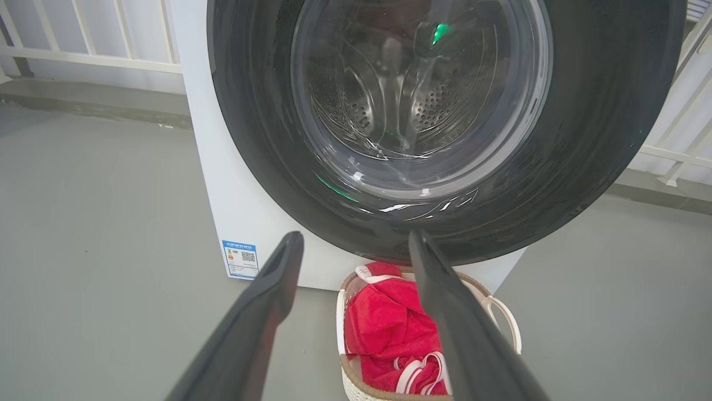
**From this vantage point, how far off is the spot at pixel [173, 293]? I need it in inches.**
The depth is 21 inches.

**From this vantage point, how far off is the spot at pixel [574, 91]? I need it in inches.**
The depth is 13 inches.

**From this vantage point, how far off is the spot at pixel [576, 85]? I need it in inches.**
The depth is 13 inches.

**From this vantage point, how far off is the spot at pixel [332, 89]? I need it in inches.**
The depth is 16 inches.

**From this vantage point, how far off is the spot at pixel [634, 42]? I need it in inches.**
The depth is 11 inches.

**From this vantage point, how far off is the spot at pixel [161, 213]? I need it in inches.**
The depth is 28 inches.

